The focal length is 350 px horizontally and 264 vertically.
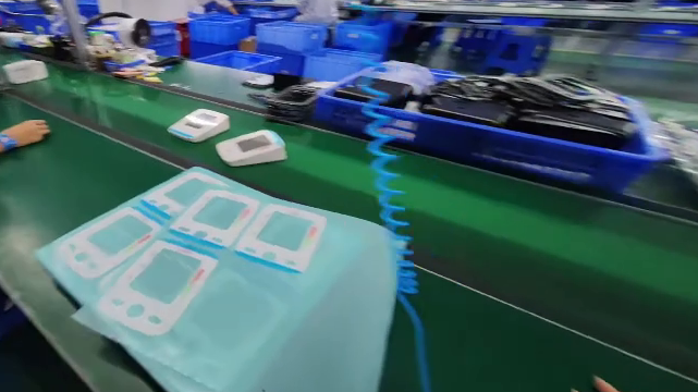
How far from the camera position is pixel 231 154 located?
68.0 centimetres

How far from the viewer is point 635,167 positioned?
0.789 meters

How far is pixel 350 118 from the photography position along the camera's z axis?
855 millimetres

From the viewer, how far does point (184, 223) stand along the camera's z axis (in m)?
0.455

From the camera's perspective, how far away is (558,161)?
78.4cm

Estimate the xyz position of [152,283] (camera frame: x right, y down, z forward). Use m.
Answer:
(-0.213, 0.133, 0.380)

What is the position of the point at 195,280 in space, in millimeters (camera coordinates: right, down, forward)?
(-168, 127, 394)

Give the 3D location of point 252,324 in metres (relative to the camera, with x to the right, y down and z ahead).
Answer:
(-0.097, 0.164, 0.377)

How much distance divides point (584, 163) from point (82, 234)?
2.770 ft

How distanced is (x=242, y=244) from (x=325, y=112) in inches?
21.24

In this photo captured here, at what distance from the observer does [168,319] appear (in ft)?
1.181

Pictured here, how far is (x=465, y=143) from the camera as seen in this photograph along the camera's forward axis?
0.789 meters

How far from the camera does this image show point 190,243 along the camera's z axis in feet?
1.421

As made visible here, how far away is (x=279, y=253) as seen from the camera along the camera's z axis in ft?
1.474
